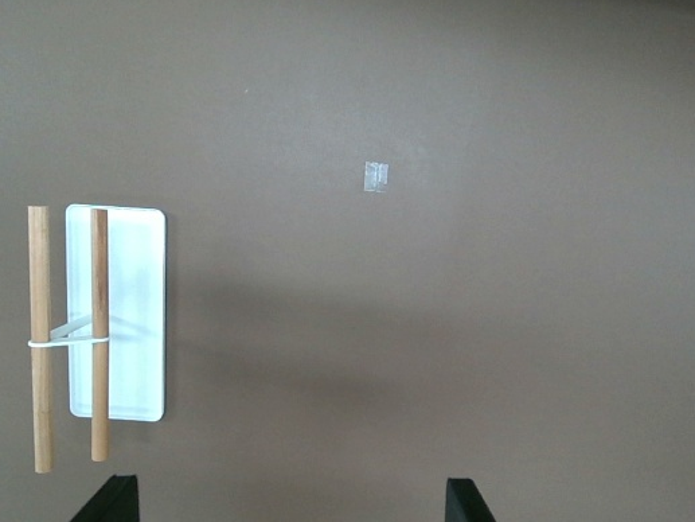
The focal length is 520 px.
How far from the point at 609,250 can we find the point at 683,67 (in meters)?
0.199

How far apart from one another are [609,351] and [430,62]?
375mm

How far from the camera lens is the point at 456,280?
57.9 centimetres

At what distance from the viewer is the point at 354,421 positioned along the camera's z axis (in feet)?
1.946

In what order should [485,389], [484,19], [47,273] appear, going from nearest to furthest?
[47,273] → [484,19] → [485,389]

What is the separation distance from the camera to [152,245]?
558 millimetres

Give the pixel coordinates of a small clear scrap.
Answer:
[377, 175]

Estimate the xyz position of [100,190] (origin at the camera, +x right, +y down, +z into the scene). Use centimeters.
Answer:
(-26.7, -7.6, 55.4)

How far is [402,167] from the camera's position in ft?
1.848

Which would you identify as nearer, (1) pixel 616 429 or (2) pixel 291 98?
(2) pixel 291 98

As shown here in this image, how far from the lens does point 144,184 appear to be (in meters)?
0.555

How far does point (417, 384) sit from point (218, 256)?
0.871ft

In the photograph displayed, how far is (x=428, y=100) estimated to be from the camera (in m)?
0.557

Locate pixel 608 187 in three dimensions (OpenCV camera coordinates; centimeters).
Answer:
(28.0, -7.8, 57.4)

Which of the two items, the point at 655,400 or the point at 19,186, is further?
the point at 655,400

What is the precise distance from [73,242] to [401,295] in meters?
0.362

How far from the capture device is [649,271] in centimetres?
58.6

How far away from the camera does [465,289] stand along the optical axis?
581mm
